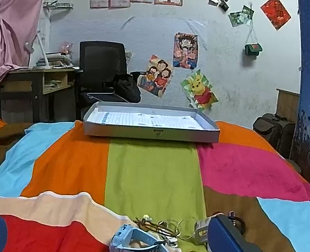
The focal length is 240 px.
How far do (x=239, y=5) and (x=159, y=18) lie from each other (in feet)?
3.01

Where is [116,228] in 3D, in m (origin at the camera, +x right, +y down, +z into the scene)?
(-0.061, 0.169, 0.370)

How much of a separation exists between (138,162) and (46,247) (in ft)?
0.94

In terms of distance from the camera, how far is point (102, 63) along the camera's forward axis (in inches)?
84.00

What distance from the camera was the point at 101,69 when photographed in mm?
2108

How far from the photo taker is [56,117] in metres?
2.42

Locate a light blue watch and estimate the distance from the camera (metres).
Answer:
(139, 245), 0.337 metres

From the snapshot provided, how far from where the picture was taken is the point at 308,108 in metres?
1.21

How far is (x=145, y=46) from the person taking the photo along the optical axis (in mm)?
2351

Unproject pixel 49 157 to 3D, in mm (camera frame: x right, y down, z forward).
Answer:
(-247, 72, 529)

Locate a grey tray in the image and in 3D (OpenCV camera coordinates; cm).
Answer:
(153, 134), at (-0.4, 2.0, 57.9)

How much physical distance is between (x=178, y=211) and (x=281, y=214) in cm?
23.8

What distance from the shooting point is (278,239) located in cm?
36.7

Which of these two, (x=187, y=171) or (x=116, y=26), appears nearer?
(x=187, y=171)

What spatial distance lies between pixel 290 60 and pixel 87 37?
229.6cm

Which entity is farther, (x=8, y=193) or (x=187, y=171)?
(x=187, y=171)

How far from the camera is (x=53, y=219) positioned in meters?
0.35

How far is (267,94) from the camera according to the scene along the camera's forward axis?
8.323 ft

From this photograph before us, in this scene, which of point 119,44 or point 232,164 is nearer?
point 232,164
